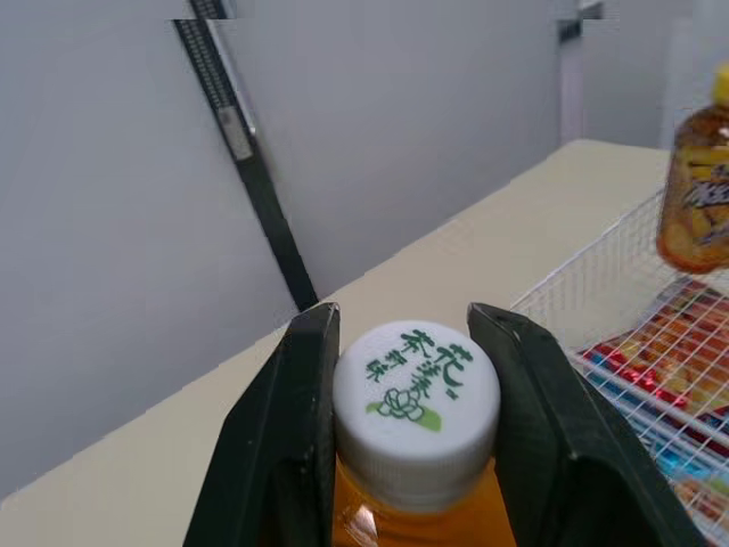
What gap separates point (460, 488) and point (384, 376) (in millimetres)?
22

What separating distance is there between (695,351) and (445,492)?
398mm

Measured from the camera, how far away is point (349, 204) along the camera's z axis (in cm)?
84.9

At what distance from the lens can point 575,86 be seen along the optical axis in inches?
40.03

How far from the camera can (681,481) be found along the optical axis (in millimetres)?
293

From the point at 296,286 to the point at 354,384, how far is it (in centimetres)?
77.7

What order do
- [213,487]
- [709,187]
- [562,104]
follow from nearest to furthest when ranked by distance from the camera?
1. [213,487]
2. [709,187]
3. [562,104]

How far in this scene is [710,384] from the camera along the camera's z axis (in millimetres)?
345

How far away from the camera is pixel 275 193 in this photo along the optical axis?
0.759m

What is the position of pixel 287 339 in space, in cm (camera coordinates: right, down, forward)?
(-1.4, 1.1, 7.8)

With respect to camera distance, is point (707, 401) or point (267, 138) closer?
point (707, 401)

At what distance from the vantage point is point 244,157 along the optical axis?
0.688 metres

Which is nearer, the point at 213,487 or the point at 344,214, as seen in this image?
the point at 213,487

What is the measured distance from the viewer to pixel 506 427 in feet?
0.248

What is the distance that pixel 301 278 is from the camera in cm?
84.1

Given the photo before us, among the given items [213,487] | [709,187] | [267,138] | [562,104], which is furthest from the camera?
[562,104]

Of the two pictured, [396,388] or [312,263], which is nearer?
[396,388]

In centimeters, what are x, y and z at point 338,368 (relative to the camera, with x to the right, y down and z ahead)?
(-0.5, 1.7, 8.2)

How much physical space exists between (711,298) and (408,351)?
44.7 cm

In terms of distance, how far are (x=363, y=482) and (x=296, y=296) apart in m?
0.790

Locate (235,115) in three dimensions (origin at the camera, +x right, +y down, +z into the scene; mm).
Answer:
(-192, -233, 656)

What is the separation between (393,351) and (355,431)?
17mm

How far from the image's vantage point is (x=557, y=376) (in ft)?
0.222
